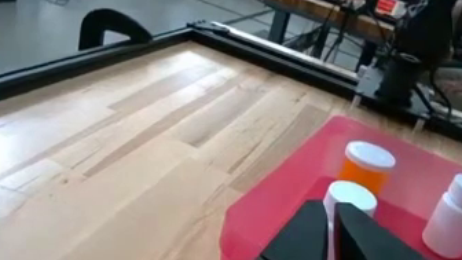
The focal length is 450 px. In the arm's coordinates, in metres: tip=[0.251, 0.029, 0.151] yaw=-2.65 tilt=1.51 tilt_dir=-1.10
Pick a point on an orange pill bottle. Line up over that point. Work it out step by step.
Orange pill bottle: at (369, 158)
Where the gripper would land: below the picture
Gap right in the picture ≈ 0.081 m
Gap up in the picture ≈ 0.259 m
Picture right, in the arm's axes = (cos(yaw), sin(yaw)) = (cos(-2.65), sin(-2.65)) = (-0.882, -0.472)
Picture up, in the arm's axes = (-sin(yaw), cos(yaw)) = (0.472, -0.882)
Move = gap right · picture right + gap up · picture up = 0.081 · (-0.882, -0.472) + 0.259 · (0.472, -0.882) = (0.051, -0.267) m
Goal = tip + move = (0.251, 0.029) + (0.051, -0.267) = (0.302, -0.238) m
Distance to move = √(0.051² + (-0.267)²) = 0.272 m
Lined up to begin with (within 0.02 m)? 0.272 ≥ 0.02, so no
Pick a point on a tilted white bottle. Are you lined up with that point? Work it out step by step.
Tilted white bottle: at (455, 212)
Where the gripper would land: below the picture
Gap right in the picture ≈ 0.166 m
Gap up in the picture ≈ 0.240 m
Picture right, in the arm's axes = (cos(yaw), sin(yaw)) = (cos(-2.65), sin(-2.65)) = (-0.882, -0.472)
Picture up, in the arm's axes = (-sin(yaw), cos(yaw)) = (0.472, -0.882)
Move = gap right · picture right + gap up · picture up = 0.166 · (-0.882, -0.472) + 0.240 · (0.472, -0.882) = (-0.033, -0.290) m
Goal = tip + move = (0.251, 0.029) + (-0.033, -0.290) = (0.218, -0.261) m
Distance to move = √((-0.033)² + (-0.290)²) = 0.292 m
Lined up (within 0.02 m)? 0.292 ≥ 0.02, so no
